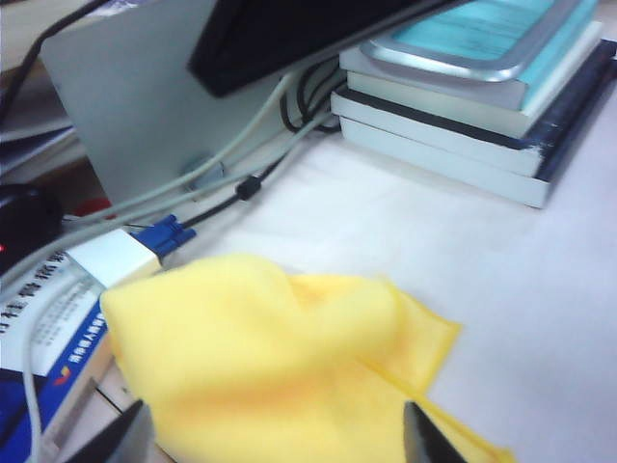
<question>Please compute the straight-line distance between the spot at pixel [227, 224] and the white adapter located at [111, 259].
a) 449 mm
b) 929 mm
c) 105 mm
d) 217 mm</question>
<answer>c</answer>
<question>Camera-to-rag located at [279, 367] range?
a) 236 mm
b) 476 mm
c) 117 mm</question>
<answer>a</answer>
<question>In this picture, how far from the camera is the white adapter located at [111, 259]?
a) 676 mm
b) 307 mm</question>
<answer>b</answer>
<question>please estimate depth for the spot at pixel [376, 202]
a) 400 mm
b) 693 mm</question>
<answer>a</answer>
